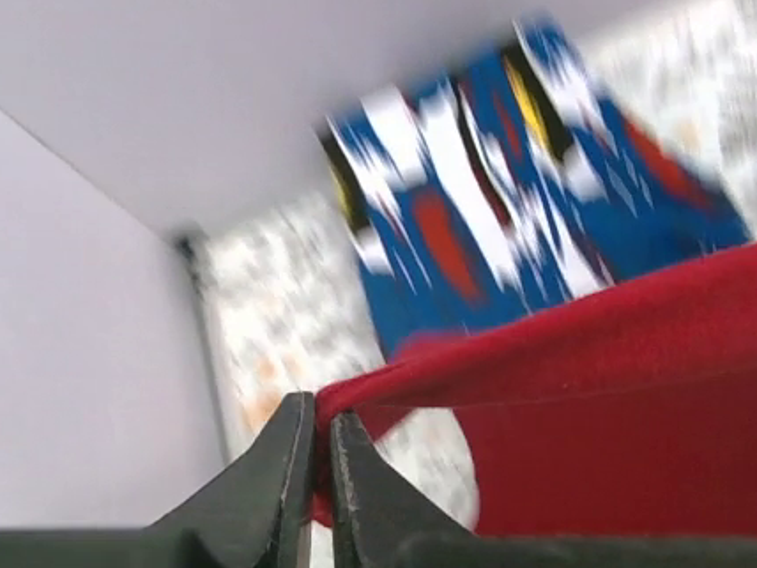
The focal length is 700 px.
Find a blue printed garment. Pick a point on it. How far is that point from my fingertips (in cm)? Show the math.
Where the fingertips would meet: at (317, 412), depth ≈ 14.9 cm
Blue printed garment: at (501, 190), depth ≈ 53.7 cm
Ahead = object depth − fingertip depth = 53.7 − 14.9 = 38.8 cm
Right of the fingertips ≈ 13.9 cm
Down from the fingertips ≈ -12.5 cm
Straight-line distance = √(ahead² + right² + down²) = √(38.8² + 13.9² + (-12.5)²) = 43.1 cm
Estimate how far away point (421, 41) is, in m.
0.58
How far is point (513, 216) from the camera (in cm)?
52.1
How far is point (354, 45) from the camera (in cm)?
56.4
